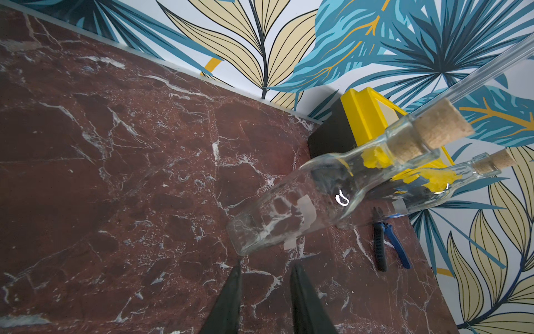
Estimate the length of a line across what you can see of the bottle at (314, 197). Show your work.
True size ~ 27.5 cm
Edges: (235, 249), (453, 107)
Apparent size = sqrt((453 - 235)**2 + (249 - 107)**2) = 260 px
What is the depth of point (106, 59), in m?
0.310
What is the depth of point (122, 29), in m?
0.342
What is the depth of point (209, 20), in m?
0.350
